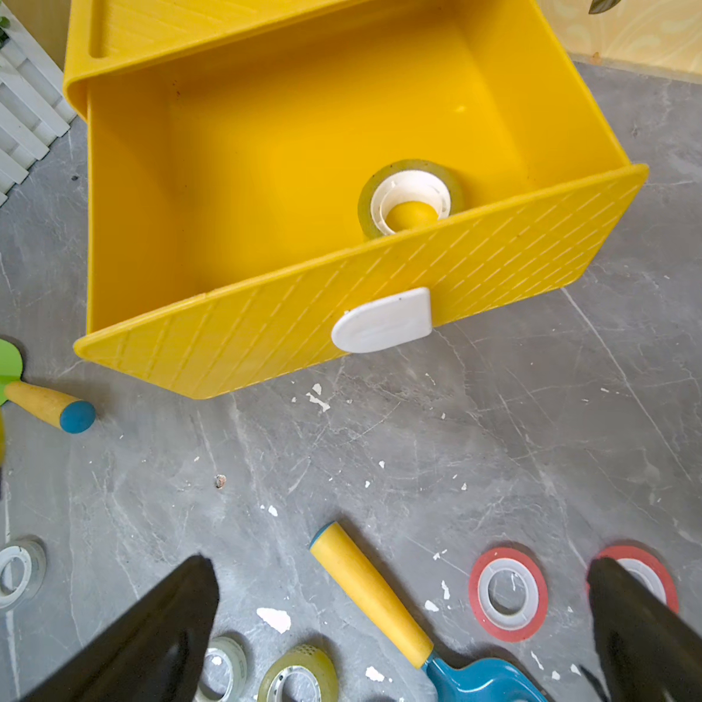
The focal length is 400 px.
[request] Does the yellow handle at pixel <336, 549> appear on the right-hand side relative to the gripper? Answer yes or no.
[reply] no
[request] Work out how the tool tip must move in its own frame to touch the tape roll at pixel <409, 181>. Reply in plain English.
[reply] Estimate: 0.6 cm to the right, 7.2 cm up and 13.5 cm forward.
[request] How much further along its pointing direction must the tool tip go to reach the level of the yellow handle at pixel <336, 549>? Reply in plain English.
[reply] The yellow handle at pixel <336, 549> is 12.1 cm ahead.
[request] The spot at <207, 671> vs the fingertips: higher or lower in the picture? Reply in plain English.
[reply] In the picture, the spot at <207, 671> appears lower than the fingertips.
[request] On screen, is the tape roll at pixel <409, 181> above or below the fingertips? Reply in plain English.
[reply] The tape roll at pixel <409, 181> appears above the fingertips in the picture.
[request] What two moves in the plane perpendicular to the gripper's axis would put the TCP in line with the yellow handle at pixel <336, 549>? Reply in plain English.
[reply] The alignment correction needed for the yellow handle at pixel <336, 549> in the gripper's frame is 4.0 cm to the left and 14.2 cm down.
